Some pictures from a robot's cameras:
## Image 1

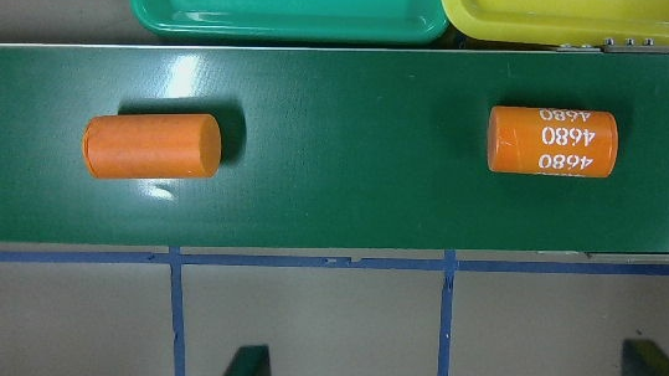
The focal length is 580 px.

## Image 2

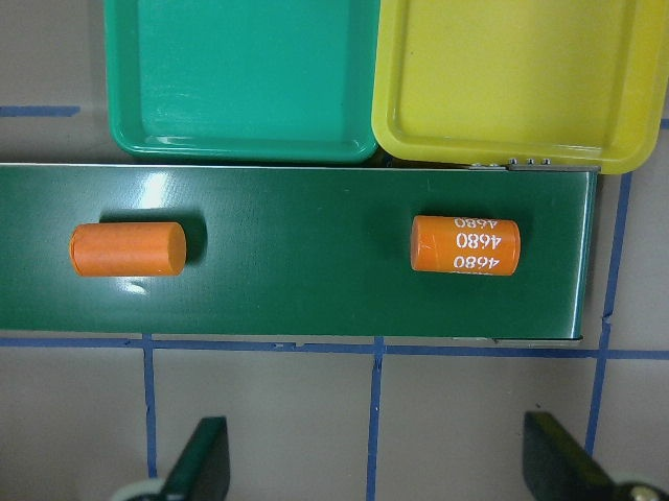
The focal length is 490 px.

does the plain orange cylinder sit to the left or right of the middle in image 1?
left
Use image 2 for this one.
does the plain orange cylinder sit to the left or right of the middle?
left
